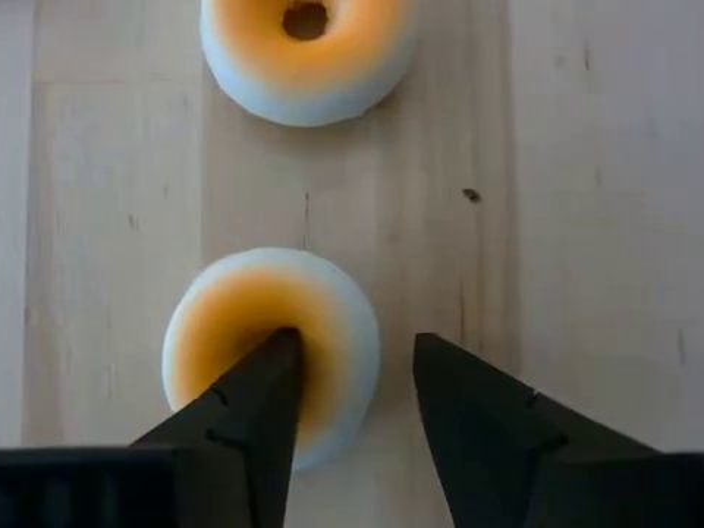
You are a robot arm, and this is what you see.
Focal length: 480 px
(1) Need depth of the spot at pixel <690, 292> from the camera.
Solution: 125 mm
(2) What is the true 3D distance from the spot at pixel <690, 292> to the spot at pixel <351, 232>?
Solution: 87 mm
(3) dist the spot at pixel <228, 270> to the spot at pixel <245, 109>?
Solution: 39 mm
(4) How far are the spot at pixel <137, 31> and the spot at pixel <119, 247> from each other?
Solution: 55 mm
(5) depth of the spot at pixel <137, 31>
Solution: 117 mm
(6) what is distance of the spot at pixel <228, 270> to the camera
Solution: 102 mm
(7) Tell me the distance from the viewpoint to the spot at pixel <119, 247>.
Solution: 115 mm
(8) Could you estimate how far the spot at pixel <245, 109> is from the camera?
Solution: 111 mm
